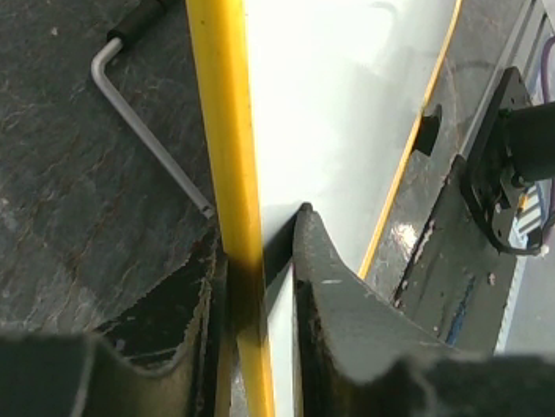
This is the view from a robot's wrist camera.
Prompt: Estimate the extra distance from the camera to the surface at x=363, y=136 compared with the surface at x=261, y=169. A rough figure will do. Tell me briefly.
Response: Close to 10 centimetres.

Prompt: Distance of the surface at x=307, y=2 relative to the surface at x=139, y=148? A rough figure will do. Tell me briefly.
Response: Around 14 centimetres, point to point.

Prompt: The surface at x=11, y=2 is how far from the camera? A rough figure will do. Tell me briefly.
Response: 20 centimetres from the camera.

Prompt: What's the depth of the surface at x=169, y=205 in this frame? A rough figure will do. Tell me briefly.
Response: Somewhere near 24 centimetres.

